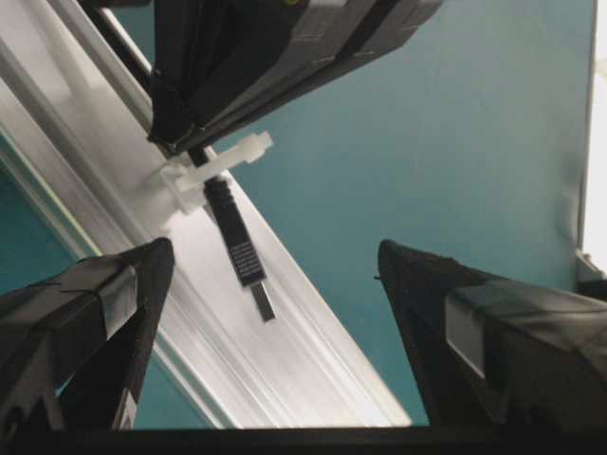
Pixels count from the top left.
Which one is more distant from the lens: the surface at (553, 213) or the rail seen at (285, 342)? I think the surface at (553, 213).
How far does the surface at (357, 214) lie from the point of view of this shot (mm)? 285 mm from the camera.
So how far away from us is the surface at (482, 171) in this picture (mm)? I'd say 338 mm.
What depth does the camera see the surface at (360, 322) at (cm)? 27.3 cm or so.
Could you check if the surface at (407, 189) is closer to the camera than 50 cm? Yes
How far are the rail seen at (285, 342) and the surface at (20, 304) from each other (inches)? Looks like 5.3 in.
